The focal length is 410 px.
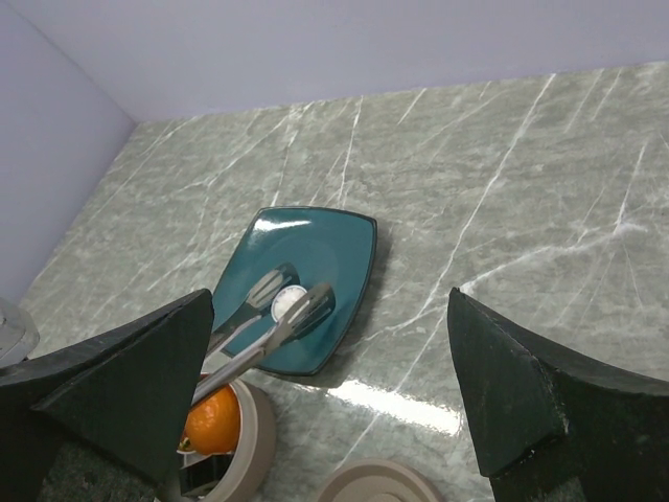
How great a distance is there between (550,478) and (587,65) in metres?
0.484

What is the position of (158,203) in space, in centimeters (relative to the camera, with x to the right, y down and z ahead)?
(-29.9, -7.4, 66.5)

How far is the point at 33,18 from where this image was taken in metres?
0.700

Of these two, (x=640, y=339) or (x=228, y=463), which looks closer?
(x=640, y=339)

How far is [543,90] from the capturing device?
44.6 centimetres

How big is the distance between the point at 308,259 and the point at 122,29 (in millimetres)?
516

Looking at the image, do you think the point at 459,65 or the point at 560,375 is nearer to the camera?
the point at 560,375

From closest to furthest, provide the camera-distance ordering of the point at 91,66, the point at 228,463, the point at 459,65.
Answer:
1. the point at 228,463
2. the point at 459,65
3. the point at 91,66

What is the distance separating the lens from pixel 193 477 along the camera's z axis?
338 millimetres

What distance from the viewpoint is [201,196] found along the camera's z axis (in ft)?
2.044

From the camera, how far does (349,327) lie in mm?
384

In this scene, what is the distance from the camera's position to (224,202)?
59.0 cm

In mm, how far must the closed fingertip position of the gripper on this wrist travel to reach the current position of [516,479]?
81

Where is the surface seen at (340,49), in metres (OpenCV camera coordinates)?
(-0.003, -0.259, 0.532)

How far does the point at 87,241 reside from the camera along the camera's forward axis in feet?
2.310

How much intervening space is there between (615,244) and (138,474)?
14.47 inches

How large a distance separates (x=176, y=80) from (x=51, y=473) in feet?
2.473

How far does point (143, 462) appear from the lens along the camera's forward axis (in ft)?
0.326

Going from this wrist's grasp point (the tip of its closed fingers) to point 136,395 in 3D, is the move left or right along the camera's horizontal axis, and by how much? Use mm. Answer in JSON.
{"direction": "left", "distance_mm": 43}

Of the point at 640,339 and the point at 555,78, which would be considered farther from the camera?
the point at 555,78

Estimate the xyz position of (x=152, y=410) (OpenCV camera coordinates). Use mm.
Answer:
(-48, 41, 103)

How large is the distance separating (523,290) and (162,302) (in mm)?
436

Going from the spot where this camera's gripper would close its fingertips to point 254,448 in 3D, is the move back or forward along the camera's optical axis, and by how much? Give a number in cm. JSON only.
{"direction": "forward", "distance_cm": 18.7}

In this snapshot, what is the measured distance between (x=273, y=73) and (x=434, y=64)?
0.246 m

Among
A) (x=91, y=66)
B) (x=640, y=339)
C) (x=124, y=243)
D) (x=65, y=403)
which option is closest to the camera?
(x=65, y=403)

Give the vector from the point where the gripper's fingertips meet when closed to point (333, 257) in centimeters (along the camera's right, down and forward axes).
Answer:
(-0.4, -0.9, 28.5)

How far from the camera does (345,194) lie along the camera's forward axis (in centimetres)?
49.6
